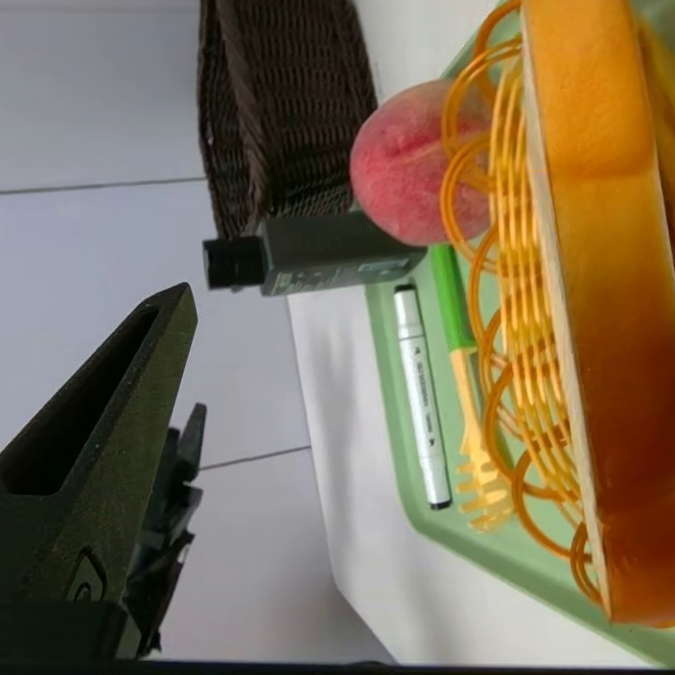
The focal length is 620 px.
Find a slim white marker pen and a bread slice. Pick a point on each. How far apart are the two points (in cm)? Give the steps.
Slim white marker pen: at (412, 343), depth ≈ 41.7 cm
Bread slice: at (613, 289), depth ≈ 10.1 cm
Difference in the image plane ≈ 2.0 cm
Depth difference = 41.7 - 10.1 = 31.6 cm
Total distance = √(difference in the image plane² + depth difference²) = √(2.0² + 31.6²) = 31.7 cm
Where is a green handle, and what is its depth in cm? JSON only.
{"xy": [451, 290], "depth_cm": 35.1}
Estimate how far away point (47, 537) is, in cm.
6.7
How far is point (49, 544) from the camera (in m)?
0.07
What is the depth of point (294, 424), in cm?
90.5
